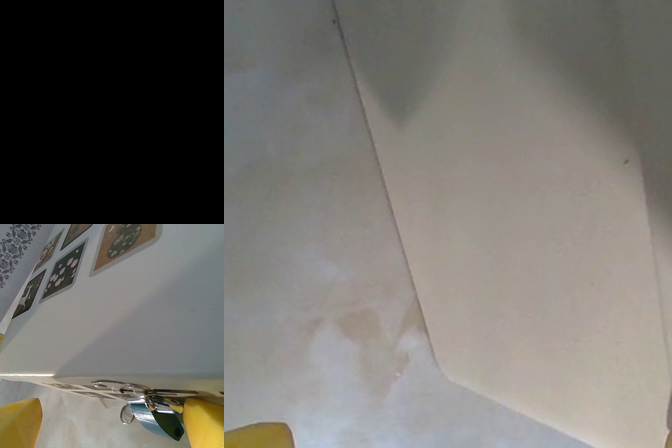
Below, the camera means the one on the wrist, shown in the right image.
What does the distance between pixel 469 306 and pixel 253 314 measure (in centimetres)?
4.2

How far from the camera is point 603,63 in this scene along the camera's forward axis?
0.251 feet

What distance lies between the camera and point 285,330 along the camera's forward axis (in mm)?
127

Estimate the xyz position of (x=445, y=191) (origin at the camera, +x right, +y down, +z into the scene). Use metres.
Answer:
(0.000, -0.006, 0.117)

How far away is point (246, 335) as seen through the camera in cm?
12.3

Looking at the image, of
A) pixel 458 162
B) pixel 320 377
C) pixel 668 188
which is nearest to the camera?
pixel 668 188

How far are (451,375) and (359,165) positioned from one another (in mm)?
53

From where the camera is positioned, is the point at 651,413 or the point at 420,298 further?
the point at 420,298

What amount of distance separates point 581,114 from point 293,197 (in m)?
0.065

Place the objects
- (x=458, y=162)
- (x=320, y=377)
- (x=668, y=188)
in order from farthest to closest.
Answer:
(x=320, y=377) > (x=458, y=162) > (x=668, y=188)

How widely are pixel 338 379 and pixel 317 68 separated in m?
0.065

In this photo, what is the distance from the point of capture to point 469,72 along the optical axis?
0.098 metres

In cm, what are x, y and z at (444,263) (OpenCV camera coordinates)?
(-0.1, 0.8, 12.8)

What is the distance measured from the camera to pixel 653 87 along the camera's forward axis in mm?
72

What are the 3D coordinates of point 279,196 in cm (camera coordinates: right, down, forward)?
(-3.3, -0.5, 12.4)

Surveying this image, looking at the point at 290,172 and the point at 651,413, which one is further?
the point at 290,172

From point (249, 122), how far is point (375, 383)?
0.063 metres

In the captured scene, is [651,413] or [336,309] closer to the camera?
[651,413]

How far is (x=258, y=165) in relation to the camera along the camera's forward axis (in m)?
0.121

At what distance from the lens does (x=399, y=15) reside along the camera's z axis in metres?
0.108

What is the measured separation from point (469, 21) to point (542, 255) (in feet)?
0.124

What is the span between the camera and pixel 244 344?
0.122 m

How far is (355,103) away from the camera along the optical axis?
0.133 meters
